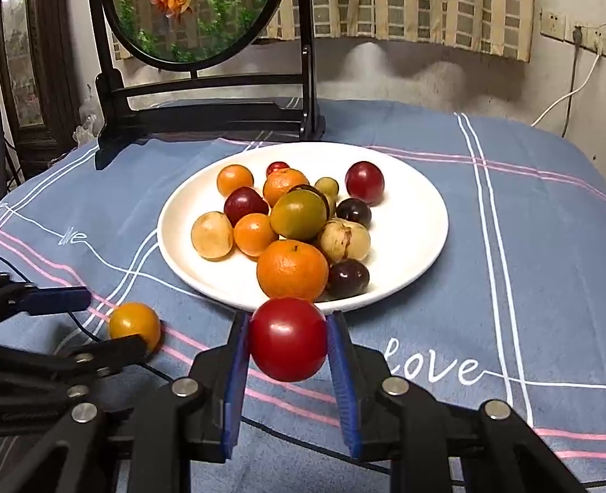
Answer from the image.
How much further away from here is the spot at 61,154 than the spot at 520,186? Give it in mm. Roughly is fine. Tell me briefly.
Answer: Depth difference is 908 mm.
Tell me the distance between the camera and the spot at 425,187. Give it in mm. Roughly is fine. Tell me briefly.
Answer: Close to 310 mm.
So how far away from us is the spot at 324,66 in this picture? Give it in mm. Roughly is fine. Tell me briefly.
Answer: Approximately 978 mm.
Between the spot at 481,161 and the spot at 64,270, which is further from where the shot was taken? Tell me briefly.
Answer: The spot at 481,161 sits farther back.
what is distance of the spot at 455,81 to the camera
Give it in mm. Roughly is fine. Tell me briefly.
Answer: Approximately 874 mm.
